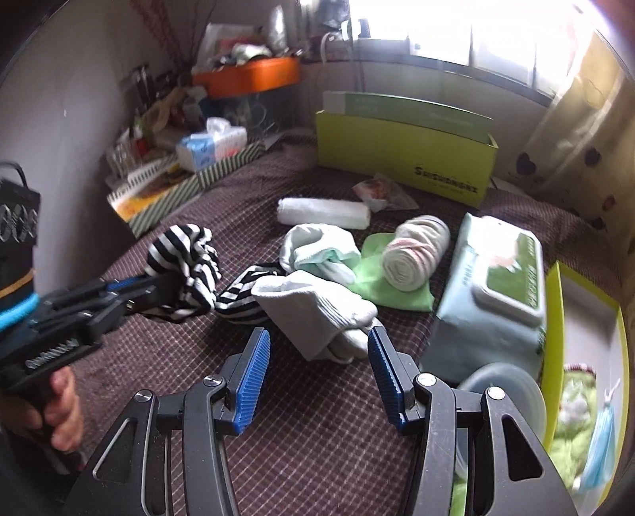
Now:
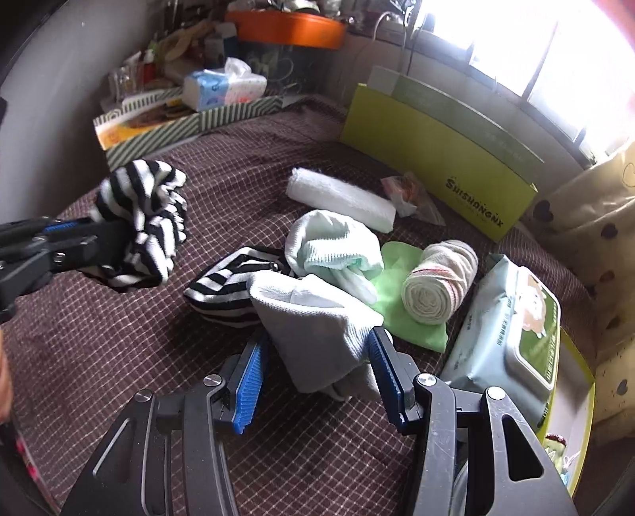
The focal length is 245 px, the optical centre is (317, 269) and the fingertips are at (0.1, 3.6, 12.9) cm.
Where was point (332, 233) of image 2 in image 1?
[312, 239]
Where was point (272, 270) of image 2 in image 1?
[271, 275]
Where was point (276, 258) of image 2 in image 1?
[276, 268]
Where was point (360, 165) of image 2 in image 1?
[337, 181]
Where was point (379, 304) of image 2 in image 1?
[363, 284]
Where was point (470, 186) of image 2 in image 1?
[436, 166]
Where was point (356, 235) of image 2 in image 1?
[329, 235]
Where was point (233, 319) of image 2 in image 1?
[251, 317]
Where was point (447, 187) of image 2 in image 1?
[416, 174]
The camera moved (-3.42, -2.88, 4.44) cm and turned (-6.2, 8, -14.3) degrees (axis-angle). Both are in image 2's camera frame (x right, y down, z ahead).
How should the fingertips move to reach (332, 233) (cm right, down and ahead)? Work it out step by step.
Match in image 1: (312, 239)
Lens distortion: small
With the camera's turn undone = (312, 239) rotated by (6.2, -8, 14.3) degrees = (289, 207)
Disparity in x = 289 - 332 = -43 px
Pixels from centre = 289 - 317 = -28 px
Depth = (focal length * move right - pixels from centre * move ahead) / disparity = (245 * (-3.42) - (-28) * 4.44) / (-43) = (-837.9 - (-124.32)) / (-43) = -713.58 / (-43) = 16.6 cm
Right of the camera = (x - centre x) * depth / focal length = (332 - 317) * 16.6 / 245 = 1.0 cm
Down from the camera = (y - centre y) * depth / focal length = (233 - 269) * 16.6 / 245 = -2.4 cm
From the fingertips = (right, down, depth) - fingertips = (1.0, -2.4, 16.6) - (0.1, 3.6, 12.9) = (0.9, -6.0, 3.7) cm
Between the fingers? no
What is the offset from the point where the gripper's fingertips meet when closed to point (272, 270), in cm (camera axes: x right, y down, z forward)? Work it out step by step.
Match in image 1: (271, 275)
Lens distortion: small
With the camera's turn undone = (271, 275) rotated by (6.2, -8, 14.3) degrees = (238, 232)
Disparity in y = 232 - 270 = -38 px
Pixels from centre = 232 - 269 = -37 px
Depth = (focal length * move down - pixels from centre * move ahead) / disparity = (245 * (-2.88) - (-37) * 4.44) / (-38) = (-705.6 - (-164.28)) / (-38) = -541.32 / (-38) = 14.2 cm
Right of the camera = (x - centre x) * depth / focal length = (272 - 317) * 14.2 / 245 = -2.6 cm
Down from the camera = (y - centre y) * depth / focal length = (270 - 269) * 14.2 / 245 = 0.1 cm
From the fingertips = (right, down, depth) - fingertips = (-2.6, 0.1, 14.2) - (0.1, 3.6, 12.9) = (-2.7, -3.5, 1.3) cm
Between the fingers? no
